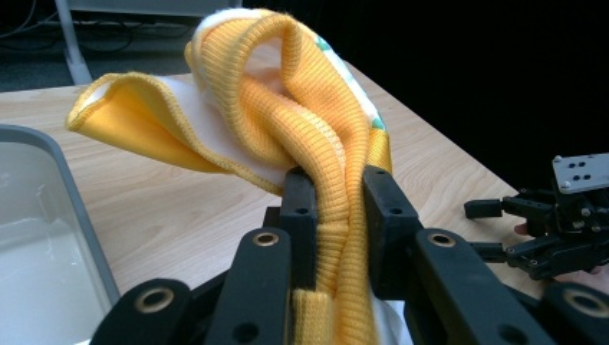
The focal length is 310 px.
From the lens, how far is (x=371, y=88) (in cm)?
58.0

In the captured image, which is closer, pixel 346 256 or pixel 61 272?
pixel 346 256

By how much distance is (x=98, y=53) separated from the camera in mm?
1557

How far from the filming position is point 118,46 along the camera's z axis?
1.652 meters

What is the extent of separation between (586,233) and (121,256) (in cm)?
41.3

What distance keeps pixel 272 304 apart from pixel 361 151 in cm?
6.2

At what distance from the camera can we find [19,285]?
21.2cm

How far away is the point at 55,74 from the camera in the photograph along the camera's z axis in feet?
4.480

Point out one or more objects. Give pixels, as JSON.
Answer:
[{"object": "knit band", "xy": [338, 214]}]

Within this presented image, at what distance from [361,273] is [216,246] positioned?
8.53 inches

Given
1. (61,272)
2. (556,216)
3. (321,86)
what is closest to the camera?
(321,86)

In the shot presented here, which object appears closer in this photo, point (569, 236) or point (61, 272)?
point (61, 272)

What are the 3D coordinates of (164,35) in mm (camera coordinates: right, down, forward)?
(-843, -827, 1862)

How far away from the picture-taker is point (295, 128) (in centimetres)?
9.4

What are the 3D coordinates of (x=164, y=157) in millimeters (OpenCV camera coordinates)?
(-51, -6, 113)

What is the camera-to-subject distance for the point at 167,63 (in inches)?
65.87

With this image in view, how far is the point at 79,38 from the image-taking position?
1604mm

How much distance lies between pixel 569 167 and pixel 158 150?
13.80 inches
